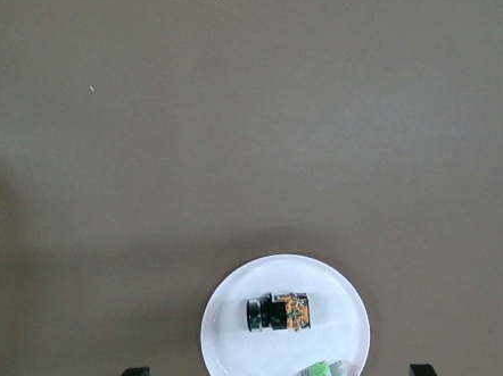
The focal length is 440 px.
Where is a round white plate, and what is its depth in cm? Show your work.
Position in the image: (249, 362)
Edge pixels: (200, 336), (369, 336)
Span in the image = 369 − 200 = 169 px
Real span ≈ 18.5 cm
Distance from the camera = focal length × real span / span in the image = 440 × 18.5 / 169 = 48.2 cm
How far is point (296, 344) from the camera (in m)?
0.496
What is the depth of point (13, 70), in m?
0.462
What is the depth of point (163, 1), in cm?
46.3
